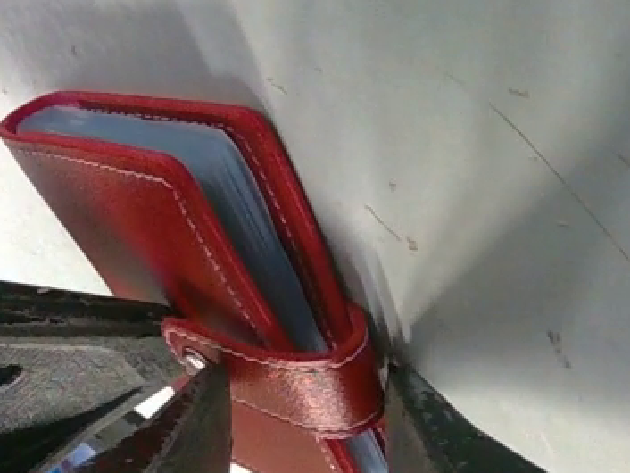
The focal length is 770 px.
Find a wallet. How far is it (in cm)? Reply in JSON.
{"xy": [143, 179], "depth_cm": 12.7}
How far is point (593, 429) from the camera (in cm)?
11.9
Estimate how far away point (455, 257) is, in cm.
11.3
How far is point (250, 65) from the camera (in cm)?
11.5
